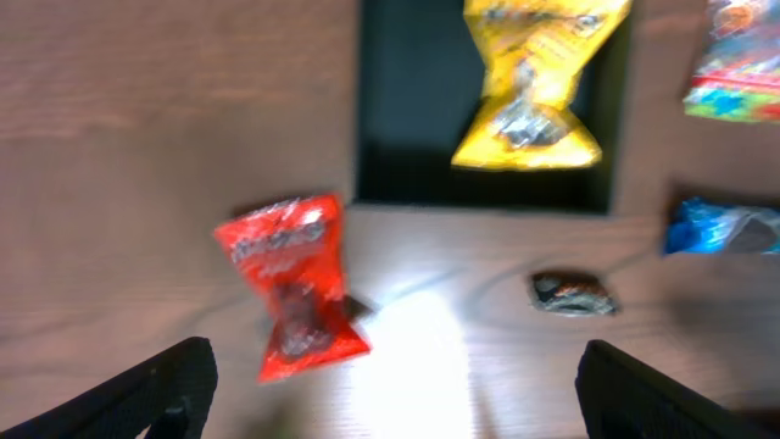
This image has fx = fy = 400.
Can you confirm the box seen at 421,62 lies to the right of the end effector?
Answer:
yes
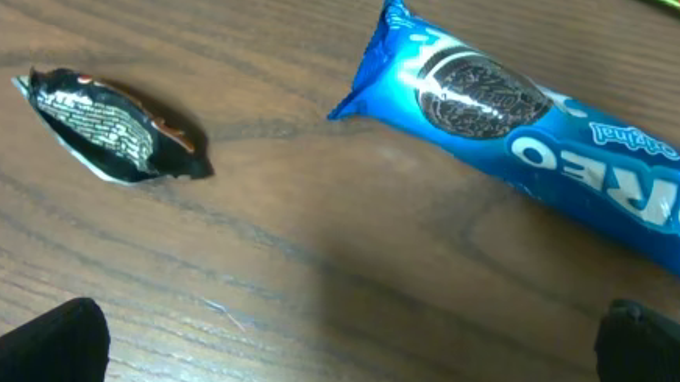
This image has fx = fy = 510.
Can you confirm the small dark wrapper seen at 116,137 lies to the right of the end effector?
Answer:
no
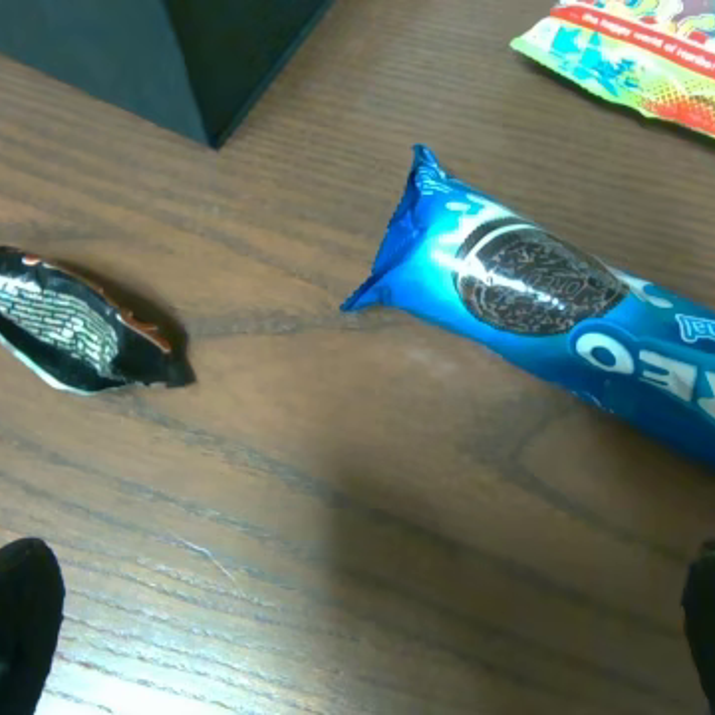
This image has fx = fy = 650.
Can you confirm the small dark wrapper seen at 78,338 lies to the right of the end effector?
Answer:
no
